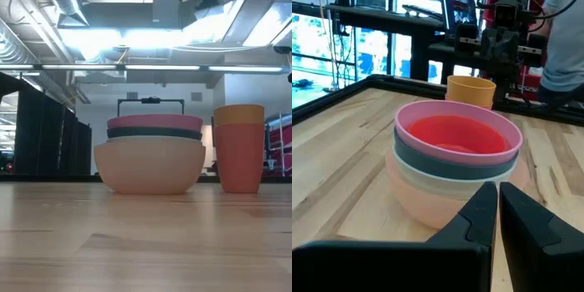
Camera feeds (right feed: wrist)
- Along the viewing direction, how far away is the teal bowl at pixel (445, 165)?
- From where the picture was taken, the teal bowl at pixel (445, 165) is about 24.9 cm away.
- Which is the far one, the pink bowl at pixel (457, 138) or the spot at (296, 85)?
- Between the pink bowl at pixel (457, 138) and the spot at (296, 85), the object deeper in the scene is the spot at (296, 85).
- For the log: distance between the spot at (301, 16) and the spot at (315, 65)?
- The actual distance between the spot at (301, 16) and the spot at (315, 65) is close to 58.5 cm.
- Say how much deeper the spot at (301, 16) sits than the spot at (551, 118).
- The front-to-back separation from the spot at (551, 118) back to the spot at (301, 16) is 273.5 cm.
- Straight-line distance, the teal bowl at pixel (445, 165) to the pink bowl at pixel (457, 138)?
- The real-world distance between the teal bowl at pixel (445, 165) and the pink bowl at pixel (457, 138) is approximately 12.1 cm.
- Verify: the spot at (448, 26) has smaller depth from the camera than the spot at (315, 223).
- No.
- Which is nearest the camera out of the spot at (315, 65) and the spot at (447, 70)?
- The nearer to the camera, of the spot at (315, 65) and the spot at (447, 70), is the spot at (447, 70).
